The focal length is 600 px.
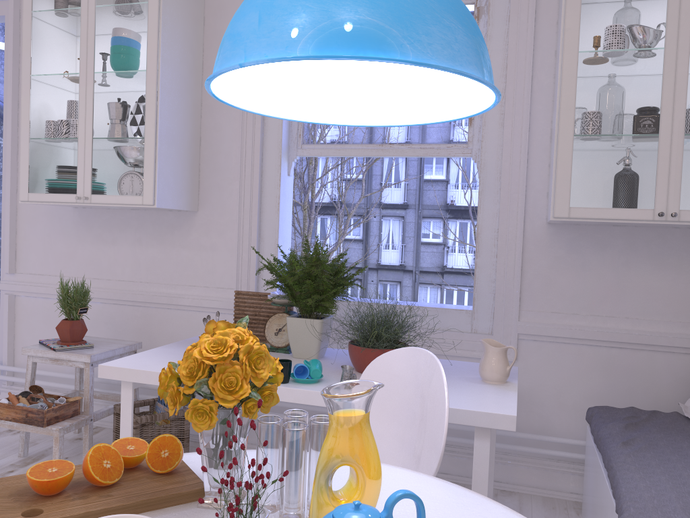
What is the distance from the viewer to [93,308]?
11.3 ft

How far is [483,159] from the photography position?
9.32ft

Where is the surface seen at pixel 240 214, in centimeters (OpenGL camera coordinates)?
(-55, 24, -316)

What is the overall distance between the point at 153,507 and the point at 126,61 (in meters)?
2.39

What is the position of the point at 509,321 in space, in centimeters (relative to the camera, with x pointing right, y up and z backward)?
(77, -29, -279)

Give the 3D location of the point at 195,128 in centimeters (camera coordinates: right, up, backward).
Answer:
(-79, 69, -318)

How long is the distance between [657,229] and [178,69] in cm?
238

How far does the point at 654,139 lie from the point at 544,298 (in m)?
0.84

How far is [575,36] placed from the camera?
7.58 feet

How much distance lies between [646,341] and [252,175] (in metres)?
2.04

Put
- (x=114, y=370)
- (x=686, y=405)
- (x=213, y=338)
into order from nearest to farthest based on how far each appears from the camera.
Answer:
(x=213, y=338) → (x=114, y=370) → (x=686, y=405)

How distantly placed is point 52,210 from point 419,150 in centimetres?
217

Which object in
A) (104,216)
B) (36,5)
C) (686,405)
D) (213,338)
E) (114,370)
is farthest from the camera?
(104,216)

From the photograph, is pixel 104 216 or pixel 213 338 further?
pixel 104 216

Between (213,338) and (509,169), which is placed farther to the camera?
(509,169)

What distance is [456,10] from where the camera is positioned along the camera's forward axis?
3.27ft

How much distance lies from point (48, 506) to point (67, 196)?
2284 millimetres

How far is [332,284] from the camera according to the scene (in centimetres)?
252

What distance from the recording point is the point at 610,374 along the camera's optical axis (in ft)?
8.79

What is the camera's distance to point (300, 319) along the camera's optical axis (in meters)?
2.46

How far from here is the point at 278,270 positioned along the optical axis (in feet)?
7.96

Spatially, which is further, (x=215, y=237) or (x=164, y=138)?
(x=215, y=237)

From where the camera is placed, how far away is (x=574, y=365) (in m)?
2.72
